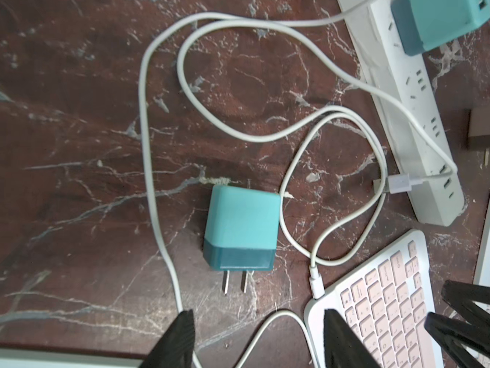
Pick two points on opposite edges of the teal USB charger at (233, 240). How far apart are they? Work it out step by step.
Real size ≈ 4.3 cm
Endpoints: (204, 236), (276, 246)
Apparent size = √((276 − 204)² + (246 − 236)²) = 73 px
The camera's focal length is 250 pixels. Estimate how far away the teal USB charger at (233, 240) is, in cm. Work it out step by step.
Depth = focal length × real size ÷ apparent size = 250 × 4.3 ÷ 73 = 14.7 cm
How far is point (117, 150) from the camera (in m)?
0.136
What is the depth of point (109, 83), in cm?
13.3
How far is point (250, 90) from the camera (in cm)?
16.8
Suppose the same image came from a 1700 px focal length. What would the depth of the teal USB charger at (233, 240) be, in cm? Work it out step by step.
Depth = focal length × real size ÷ apparent size = 1700 × 4.3 ÷ 73 = 100.1 cm
